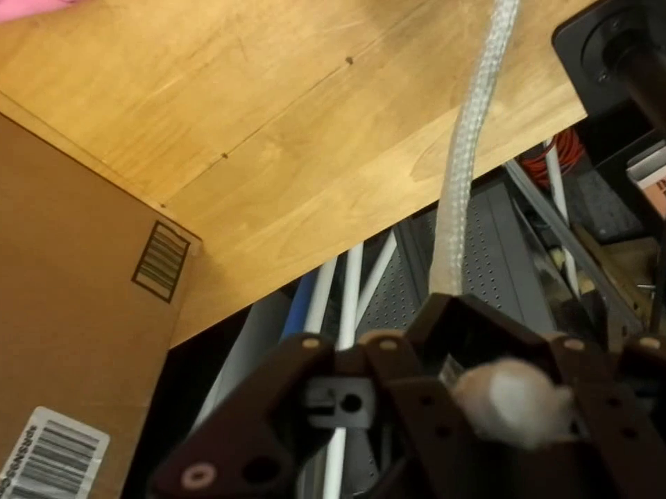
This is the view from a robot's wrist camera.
Work out how far the spot at (377, 94) is from the camera's viewpoint.
[A] 39.6 centimeters
[B] 78.0 centimeters
=> A
If you stretched a string from the spot at (250, 73) straight to the spot at (610, 226), how long would it be?
[A] 45.7 centimeters
[B] 160.1 centimeters
[C] 24.4 centimeters
[D] 85.6 centimeters
=> B
How far is the spot at (510, 241) from me, looking through this camera?
[A] 68.7 centimeters
[B] 219.7 centimeters
[C] 122.9 centimeters
=> C
Tell me the distance from the camera to the spot at (250, 73).
[A] 22.9 centimeters
[B] 38.9 centimeters
[C] 66.1 centimeters
[D] 13.5 centimeters
=> B
The spot at (377, 94) to the spot at (263, 231), how far?
[A] 18.2 centimeters
[B] 33.3 centimeters
=> A
